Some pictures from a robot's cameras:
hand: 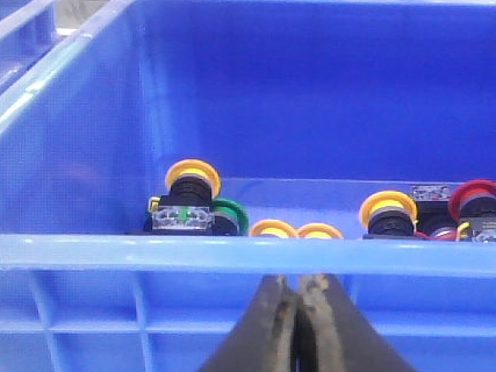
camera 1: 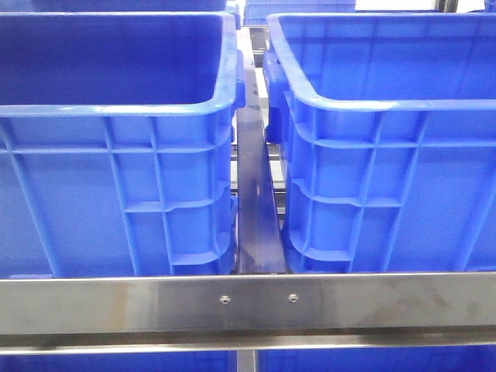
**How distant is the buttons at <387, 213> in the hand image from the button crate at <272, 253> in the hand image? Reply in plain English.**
roughly 0.217 m

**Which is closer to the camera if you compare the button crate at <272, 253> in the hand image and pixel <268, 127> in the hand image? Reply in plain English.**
The button crate at <272, 253> in the hand image sits closer.

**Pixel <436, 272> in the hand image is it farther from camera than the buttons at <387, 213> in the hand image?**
no

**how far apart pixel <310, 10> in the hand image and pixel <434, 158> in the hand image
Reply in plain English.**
Just about 0.168 m.

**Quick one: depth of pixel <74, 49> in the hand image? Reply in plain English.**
Around 0.335 m.

